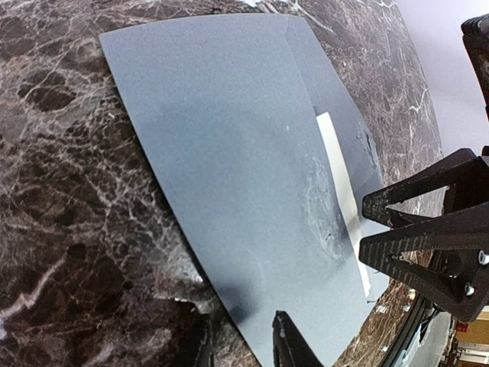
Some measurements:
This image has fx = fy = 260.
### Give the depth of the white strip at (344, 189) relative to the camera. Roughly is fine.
0.15 metres.

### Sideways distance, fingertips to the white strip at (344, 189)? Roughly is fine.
0.06 metres to the right.

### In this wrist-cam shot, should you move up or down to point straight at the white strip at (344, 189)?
Up.

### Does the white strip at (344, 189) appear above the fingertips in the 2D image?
Yes.

